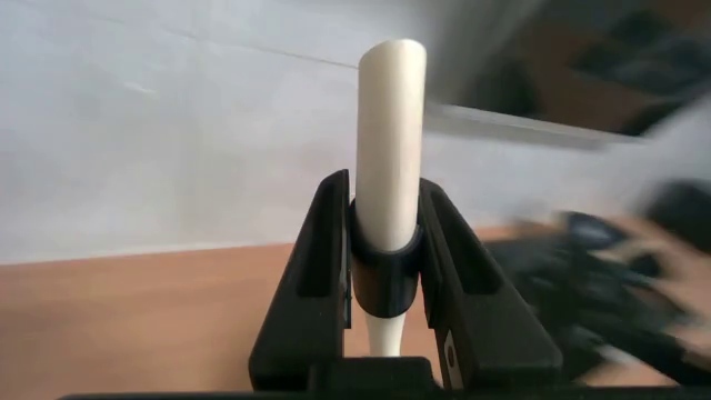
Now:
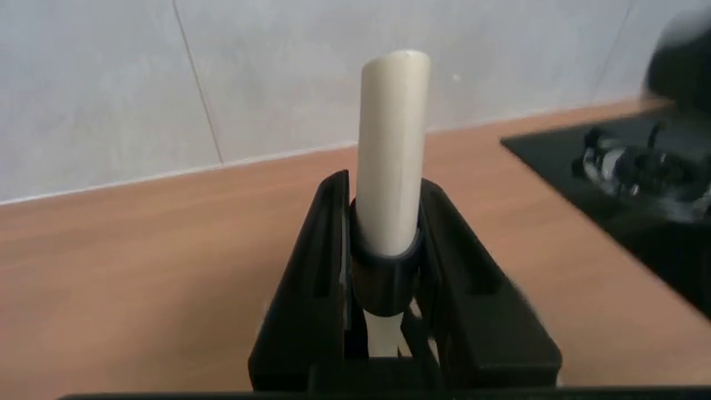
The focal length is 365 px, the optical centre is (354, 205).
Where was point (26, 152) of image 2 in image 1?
[16, 230]
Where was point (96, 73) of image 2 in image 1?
[120, 176]
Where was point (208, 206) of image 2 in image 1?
[197, 302]
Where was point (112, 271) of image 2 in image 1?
[115, 366]
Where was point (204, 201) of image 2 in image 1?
[194, 297]
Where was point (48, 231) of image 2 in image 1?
[38, 317]
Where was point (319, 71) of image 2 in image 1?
[303, 196]
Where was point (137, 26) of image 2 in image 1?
[172, 148]
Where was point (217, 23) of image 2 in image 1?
[237, 155]
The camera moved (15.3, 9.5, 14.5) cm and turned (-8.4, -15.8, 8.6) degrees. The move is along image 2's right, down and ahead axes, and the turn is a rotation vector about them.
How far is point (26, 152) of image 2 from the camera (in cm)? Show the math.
In image 1: (16, 230)
Lens distortion: small
Corrected for the turn = (16, 230) rotated by (8.4, 15.8, -8.6) degrees = (172, 211)
Disparity in x = 172 - 26 = 146 px
Pixels from centre = 172 - 354 = -182 px
Depth = (focal length * move right - pixels from centre * move ahead) / disparity = (365 * 15.3 - (-182) * 14.5) / 146 = (5584.5 - (-2639)) / 146 = 8223.5 / 146 = 56.3 cm
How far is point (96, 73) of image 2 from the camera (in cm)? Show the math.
In image 1: (120, 176)
Lens distortion: small
Corrected for the turn = (120, 176) rotated by (8.4, 15.8, -8.6) degrees = (236, 153)
Disparity in x = 236 - 96 = 140 px
Pixels from centre = 236 - 354 = -118 px
Depth = (focal length * move right - pixels from centre * move ahead) / disparity = (365 * 15.3 - (-118) * 14.5) / 140 = (5584.5 - (-1711)) / 140 = 7295.5 / 140 = 52.1 cm
